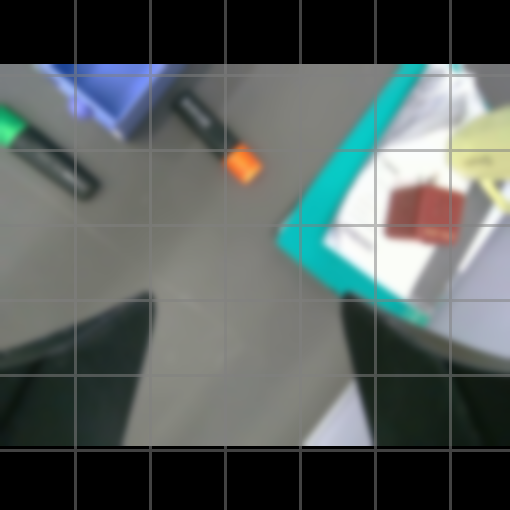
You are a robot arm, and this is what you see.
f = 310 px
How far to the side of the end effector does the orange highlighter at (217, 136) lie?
left by 3.2 cm
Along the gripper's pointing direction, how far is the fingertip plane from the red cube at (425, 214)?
~15.8 cm
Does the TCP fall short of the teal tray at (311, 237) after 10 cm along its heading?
yep
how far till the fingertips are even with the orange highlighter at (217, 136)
~21.3 cm
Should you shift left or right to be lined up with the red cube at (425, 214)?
right
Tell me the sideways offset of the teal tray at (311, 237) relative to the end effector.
right by 6.9 cm
